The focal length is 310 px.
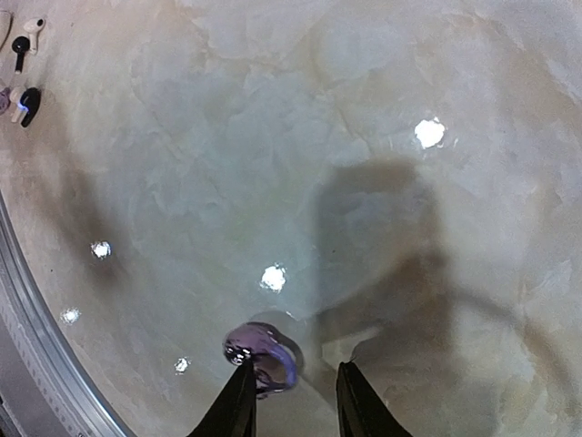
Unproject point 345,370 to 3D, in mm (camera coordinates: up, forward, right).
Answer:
(-46, 85, 16)

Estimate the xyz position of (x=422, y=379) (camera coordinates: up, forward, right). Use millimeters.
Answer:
(-55, 89, 44)

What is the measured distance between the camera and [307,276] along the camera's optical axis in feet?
0.328

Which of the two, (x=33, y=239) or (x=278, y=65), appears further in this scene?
(x=33, y=239)

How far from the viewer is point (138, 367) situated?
0.452ft

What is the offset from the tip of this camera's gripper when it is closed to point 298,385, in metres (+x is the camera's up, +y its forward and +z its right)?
(-0.011, 0.012, 0.001)

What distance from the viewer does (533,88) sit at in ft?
0.226

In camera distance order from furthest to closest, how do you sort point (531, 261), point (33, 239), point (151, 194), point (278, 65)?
point (33, 239), point (151, 194), point (278, 65), point (531, 261)

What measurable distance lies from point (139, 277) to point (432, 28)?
151 mm

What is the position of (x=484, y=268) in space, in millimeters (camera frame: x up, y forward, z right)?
(-15, 80, 57)

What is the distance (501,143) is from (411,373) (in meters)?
0.079

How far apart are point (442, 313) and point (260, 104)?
3.54 inches

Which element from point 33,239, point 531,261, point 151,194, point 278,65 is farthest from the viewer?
point 33,239

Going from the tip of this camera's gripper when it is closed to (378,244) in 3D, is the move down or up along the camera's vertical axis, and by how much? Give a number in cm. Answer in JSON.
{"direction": "up", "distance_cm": 4.4}

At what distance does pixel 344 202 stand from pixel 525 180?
2.24 inches

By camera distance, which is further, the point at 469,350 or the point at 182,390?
the point at 182,390

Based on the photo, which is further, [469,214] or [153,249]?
[153,249]

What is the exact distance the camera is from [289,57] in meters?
0.094

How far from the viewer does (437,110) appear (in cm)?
8.1

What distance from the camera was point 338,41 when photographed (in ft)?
0.290

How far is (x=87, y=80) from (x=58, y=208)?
0.255ft

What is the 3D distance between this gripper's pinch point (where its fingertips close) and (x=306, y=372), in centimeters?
1.2

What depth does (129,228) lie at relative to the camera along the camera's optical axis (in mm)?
127

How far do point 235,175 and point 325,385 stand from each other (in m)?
0.082

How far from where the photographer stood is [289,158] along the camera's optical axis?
9.8cm

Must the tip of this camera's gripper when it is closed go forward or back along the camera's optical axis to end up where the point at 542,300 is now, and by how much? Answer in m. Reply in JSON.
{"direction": "back", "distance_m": 0.020}

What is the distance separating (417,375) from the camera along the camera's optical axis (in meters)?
0.090
